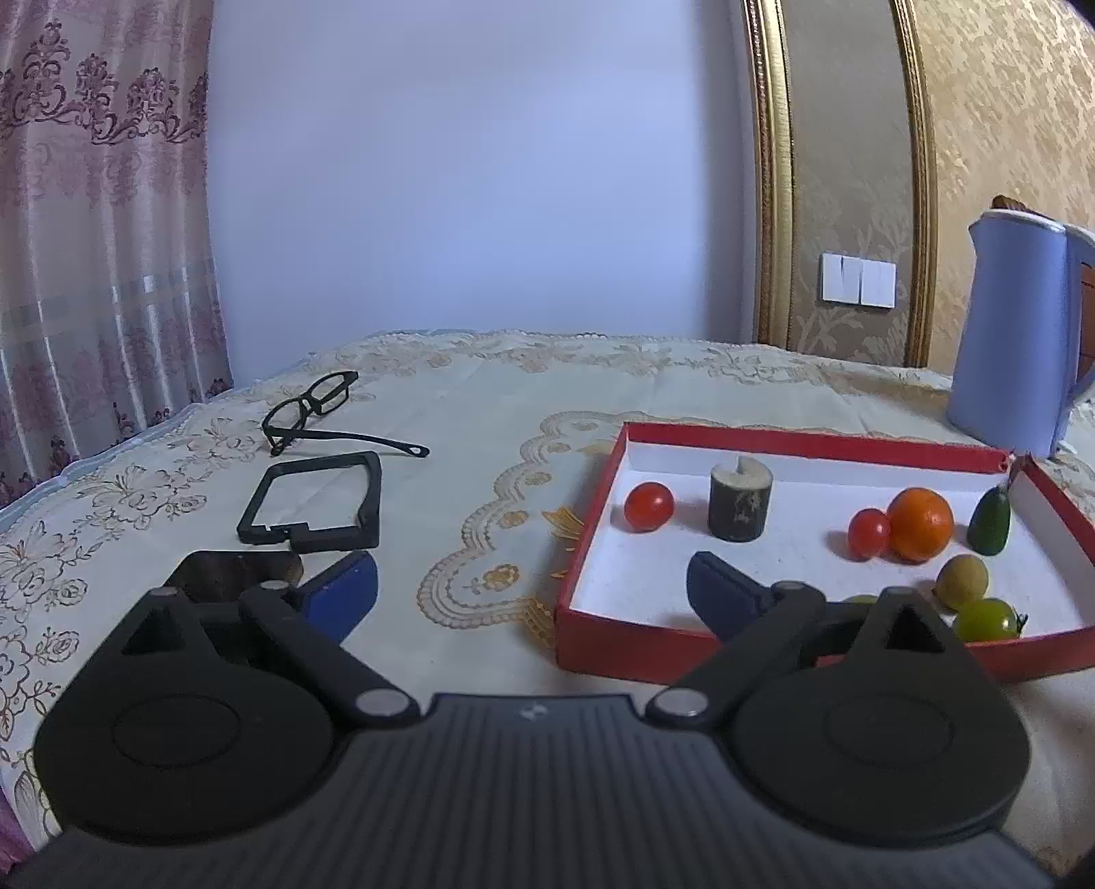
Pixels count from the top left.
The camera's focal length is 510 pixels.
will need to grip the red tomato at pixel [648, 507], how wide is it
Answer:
Approximately 2.8 centimeters.
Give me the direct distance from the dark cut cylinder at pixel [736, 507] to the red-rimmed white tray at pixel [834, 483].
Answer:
The distance is about 11.1 centimeters.
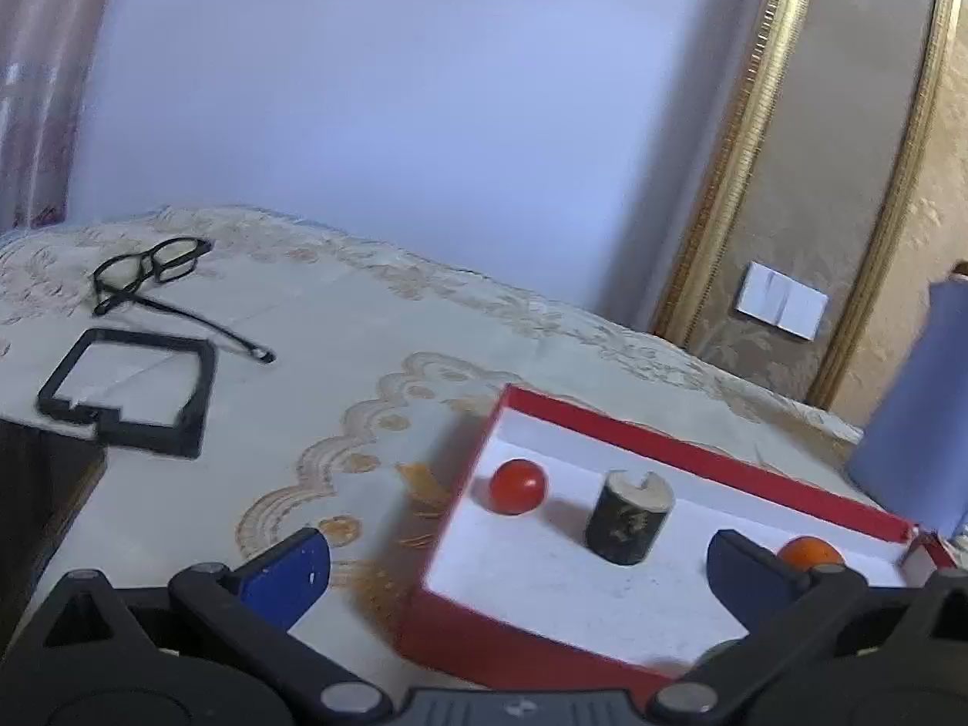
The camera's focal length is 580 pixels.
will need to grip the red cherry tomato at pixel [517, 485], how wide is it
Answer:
Approximately 2.8 centimeters.
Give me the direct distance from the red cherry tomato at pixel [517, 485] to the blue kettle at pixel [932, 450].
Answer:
The distance is about 40.2 centimeters.
